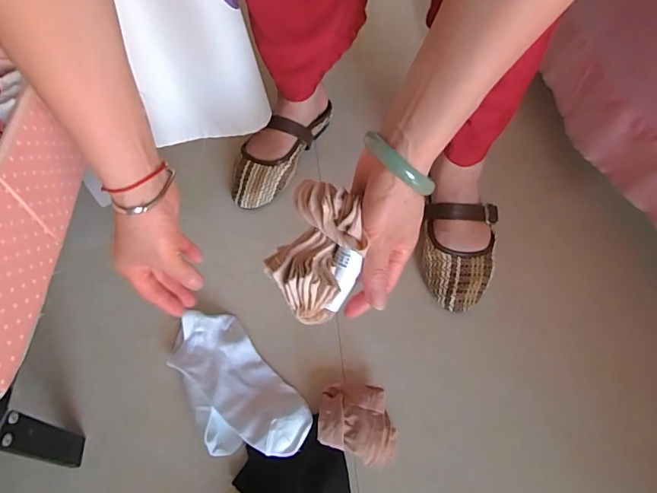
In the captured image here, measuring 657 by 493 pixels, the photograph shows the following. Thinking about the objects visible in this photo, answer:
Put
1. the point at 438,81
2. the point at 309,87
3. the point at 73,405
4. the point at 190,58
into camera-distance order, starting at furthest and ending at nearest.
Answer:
the point at 309,87
the point at 73,405
the point at 190,58
the point at 438,81

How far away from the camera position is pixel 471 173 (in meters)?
0.556

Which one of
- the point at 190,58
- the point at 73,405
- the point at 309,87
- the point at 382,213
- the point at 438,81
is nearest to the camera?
the point at 438,81

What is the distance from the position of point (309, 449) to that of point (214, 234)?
1.022ft

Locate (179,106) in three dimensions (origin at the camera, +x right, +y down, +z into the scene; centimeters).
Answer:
(-16.9, -15.8, 49.9)

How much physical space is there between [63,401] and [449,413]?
450 mm

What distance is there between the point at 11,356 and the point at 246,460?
24.2 cm

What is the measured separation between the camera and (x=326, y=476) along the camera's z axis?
448 mm

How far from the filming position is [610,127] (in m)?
0.565

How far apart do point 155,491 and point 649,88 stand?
2.317 feet

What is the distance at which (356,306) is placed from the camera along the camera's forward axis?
383mm

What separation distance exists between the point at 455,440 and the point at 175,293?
1.167 feet

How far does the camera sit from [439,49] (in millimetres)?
284

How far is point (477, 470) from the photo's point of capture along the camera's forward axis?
1.593ft

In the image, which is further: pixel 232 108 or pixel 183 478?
pixel 232 108

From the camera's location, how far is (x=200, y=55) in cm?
44.6

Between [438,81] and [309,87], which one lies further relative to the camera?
[309,87]

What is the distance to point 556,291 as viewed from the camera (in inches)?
24.53

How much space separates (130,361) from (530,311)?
1.766 ft

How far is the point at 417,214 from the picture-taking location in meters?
0.339

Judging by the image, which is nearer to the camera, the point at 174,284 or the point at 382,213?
the point at 382,213

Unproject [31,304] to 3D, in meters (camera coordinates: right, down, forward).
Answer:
(-0.268, 0.053, 0.397)

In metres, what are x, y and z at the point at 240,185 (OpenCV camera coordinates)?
(-0.128, -0.089, 0.642)
